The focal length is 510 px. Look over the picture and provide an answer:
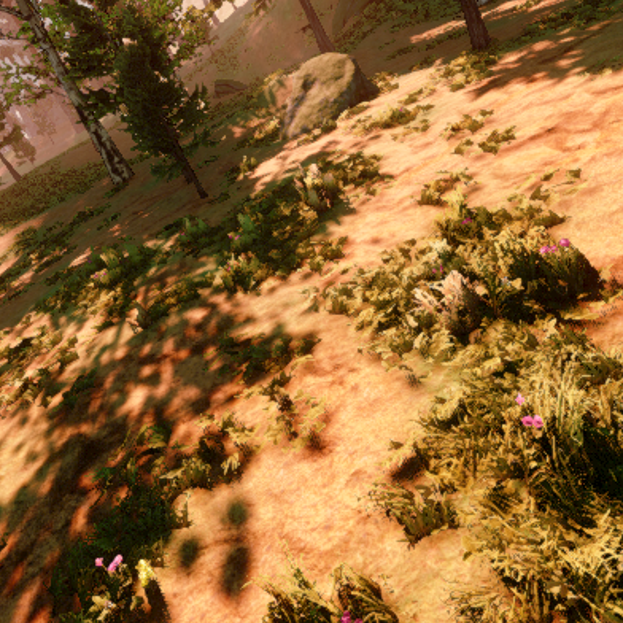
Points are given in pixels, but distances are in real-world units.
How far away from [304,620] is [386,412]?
1480 millimetres

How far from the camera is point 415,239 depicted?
5.63 m

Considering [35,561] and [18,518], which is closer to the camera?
[35,561]

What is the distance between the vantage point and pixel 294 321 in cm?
535

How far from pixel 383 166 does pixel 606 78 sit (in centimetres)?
312

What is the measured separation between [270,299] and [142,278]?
3.56 meters

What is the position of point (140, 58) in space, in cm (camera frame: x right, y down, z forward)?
(-423, -628, 1158)

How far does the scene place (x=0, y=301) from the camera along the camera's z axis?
39.5 feet

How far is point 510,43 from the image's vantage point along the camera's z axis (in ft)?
35.1

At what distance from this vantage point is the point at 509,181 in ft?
18.8

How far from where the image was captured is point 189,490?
13.1 ft

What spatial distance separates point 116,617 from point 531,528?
97.7 inches

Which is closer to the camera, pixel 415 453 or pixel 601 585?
pixel 601 585

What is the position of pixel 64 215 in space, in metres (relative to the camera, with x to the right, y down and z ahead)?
(-8.90, -3.49, 17.27)

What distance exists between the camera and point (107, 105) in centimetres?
1249

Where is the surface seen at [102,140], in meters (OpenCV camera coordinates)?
(-7.36, -6.03, 16.69)

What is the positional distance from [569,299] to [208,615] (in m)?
3.17

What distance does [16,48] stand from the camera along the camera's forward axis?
65.0 m

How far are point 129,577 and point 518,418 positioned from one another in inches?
103

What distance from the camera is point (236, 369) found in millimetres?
5094

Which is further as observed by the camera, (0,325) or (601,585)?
(0,325)

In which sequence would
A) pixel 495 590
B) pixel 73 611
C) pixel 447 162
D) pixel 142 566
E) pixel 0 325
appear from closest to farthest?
pixel 495 590
pixel 142 566
pixel 73 611
pixel 447 162
pixel 0 325

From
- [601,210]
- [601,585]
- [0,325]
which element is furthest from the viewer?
[0,325]
